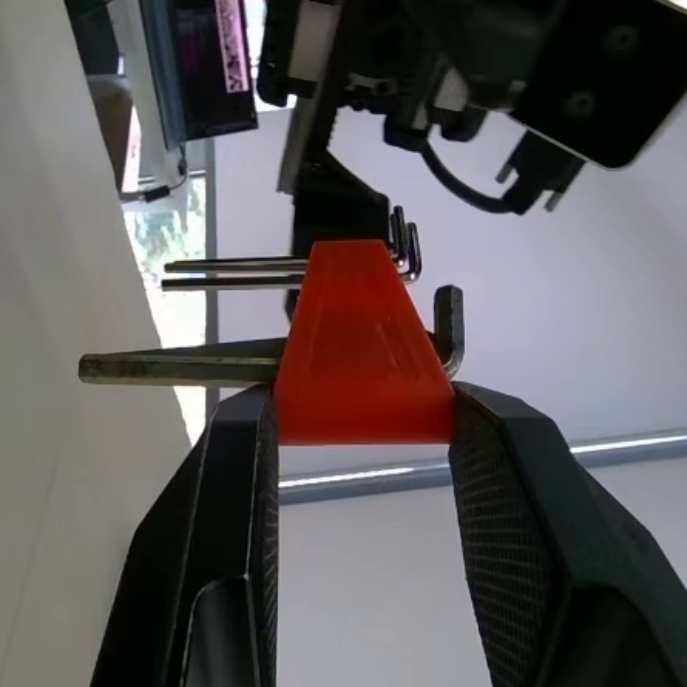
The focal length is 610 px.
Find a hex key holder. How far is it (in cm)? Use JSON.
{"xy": [365, 348], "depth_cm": 10.6}
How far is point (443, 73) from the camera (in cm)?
14.8
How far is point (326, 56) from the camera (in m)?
0.149
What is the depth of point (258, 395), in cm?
9.3
